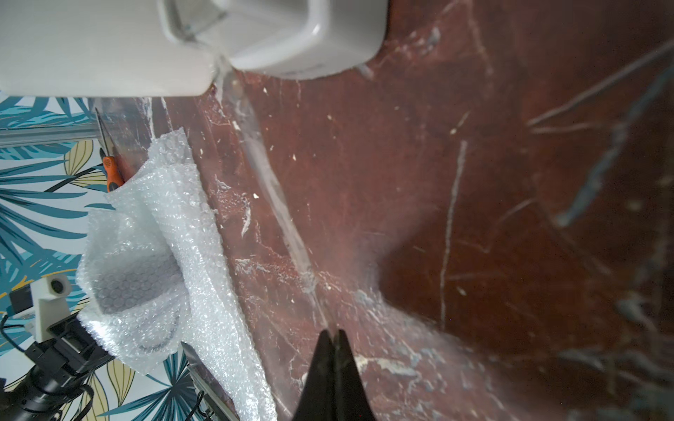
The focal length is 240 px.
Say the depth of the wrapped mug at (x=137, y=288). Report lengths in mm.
293 millimetres
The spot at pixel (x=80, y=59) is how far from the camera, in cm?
8.8 centimetres
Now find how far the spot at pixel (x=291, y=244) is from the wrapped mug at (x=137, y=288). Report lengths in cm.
27.8 centimetres
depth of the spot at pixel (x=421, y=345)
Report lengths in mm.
93 millimetres
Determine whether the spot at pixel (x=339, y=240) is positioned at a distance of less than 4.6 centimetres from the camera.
no
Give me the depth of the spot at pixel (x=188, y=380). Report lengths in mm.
746 millimetres
